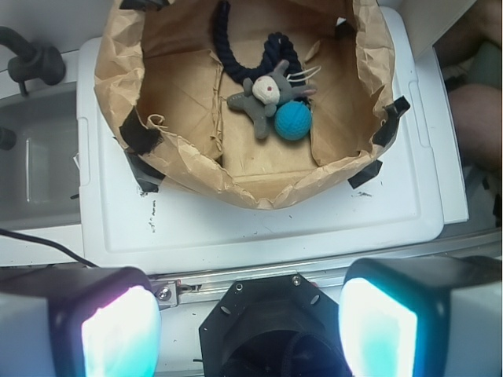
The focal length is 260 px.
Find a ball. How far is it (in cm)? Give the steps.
Pixel: (293, 121)
Edge pixels: (292, 100), (292, 140)
Apparent span = 140 - 100 = 40 px
Actual span ≈ 4.1 cm
Depth = focal length · actual span / apparent span = 260 · 4.1 / 40 = 26.6 cm
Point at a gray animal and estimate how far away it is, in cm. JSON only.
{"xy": [263, 96], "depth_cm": 25.7}
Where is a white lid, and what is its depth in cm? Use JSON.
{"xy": [314, 220], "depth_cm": 28.8}
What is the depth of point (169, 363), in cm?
27.9
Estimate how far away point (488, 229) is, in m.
0.292
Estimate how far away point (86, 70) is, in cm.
31.2
